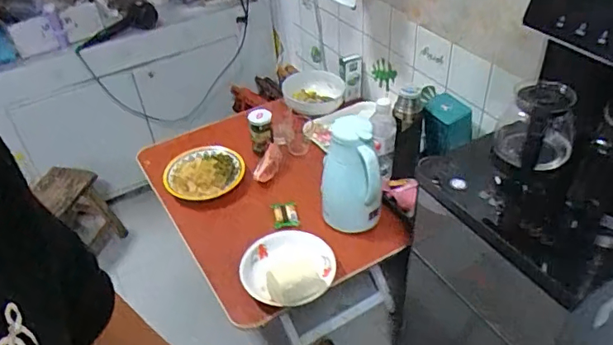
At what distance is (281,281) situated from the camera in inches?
39.35

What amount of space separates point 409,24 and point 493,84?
25.5cm

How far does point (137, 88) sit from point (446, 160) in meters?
1.153

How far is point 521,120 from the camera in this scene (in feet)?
2.828

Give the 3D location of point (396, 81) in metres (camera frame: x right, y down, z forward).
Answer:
(0.237, -0.242, 1.380)

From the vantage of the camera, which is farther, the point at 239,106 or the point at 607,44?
the point at 239,106

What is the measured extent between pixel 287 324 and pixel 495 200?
2.602 feet

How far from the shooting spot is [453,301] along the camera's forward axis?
1371mm

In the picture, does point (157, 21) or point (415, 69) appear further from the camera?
point (157, 21)

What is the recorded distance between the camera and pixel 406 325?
1.399 metres

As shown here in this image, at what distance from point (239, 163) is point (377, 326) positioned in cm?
58.3

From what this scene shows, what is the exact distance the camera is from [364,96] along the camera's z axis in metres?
1.518

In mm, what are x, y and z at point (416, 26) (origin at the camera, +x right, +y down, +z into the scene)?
(254, -336, 1203)

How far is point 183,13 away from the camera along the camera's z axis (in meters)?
1.823

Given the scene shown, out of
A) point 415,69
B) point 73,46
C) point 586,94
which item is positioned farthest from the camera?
point 73,46

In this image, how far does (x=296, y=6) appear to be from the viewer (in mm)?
1655

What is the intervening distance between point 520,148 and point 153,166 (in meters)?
0.895

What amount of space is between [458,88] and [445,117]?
3.48 inches

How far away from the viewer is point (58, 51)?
5.403 feet

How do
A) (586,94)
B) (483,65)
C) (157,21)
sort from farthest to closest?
1. (157,21)
2. (483,65)
3. (586,94)

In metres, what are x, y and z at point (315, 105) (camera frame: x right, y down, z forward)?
(0.024, -0.186, 1.443)

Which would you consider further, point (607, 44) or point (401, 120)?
point (401, 120)

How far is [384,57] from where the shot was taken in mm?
1373
